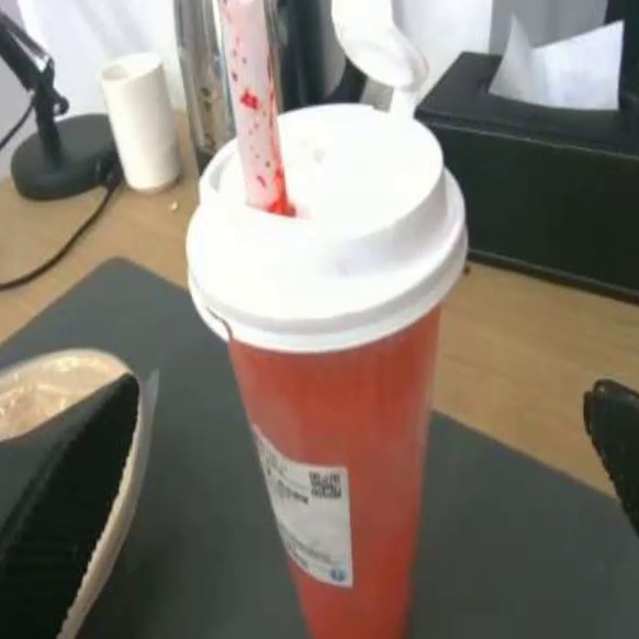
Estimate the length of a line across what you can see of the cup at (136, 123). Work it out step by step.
True span ≈ 6.6 cm
Edge pixels: (112, 129), (174, 116)
Apparent span = sqrt((174 - 112)^2 + (129 - 116)^2) = 63 px
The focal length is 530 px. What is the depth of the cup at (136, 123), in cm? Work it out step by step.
Distance from the camera = focal length * true span / apparent span = 530 * 6.6 / 63 = 55.5 cm
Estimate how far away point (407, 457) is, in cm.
19.1
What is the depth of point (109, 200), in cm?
61.3
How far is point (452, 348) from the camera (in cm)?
40.8
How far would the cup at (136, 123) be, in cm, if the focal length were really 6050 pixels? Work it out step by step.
Distance from the camera = focal length * true span / apparent span = 6050 * 6.6 / 63 = 633.8 cm
